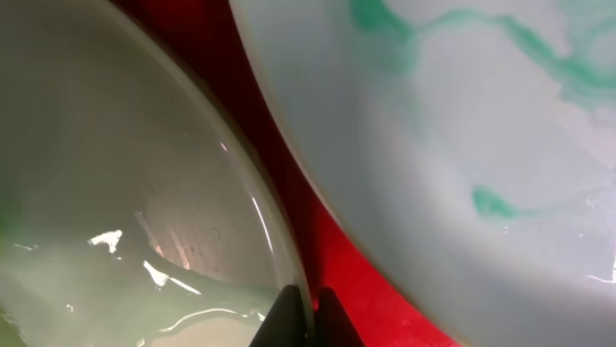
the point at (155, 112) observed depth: 0.086 m
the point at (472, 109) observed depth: 0.073 m
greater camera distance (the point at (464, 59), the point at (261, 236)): the point at (261, 236)
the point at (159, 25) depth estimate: 0.078 m
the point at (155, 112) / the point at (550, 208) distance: 0.091 m
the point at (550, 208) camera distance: 0.079 m
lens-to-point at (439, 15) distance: 0.067 m
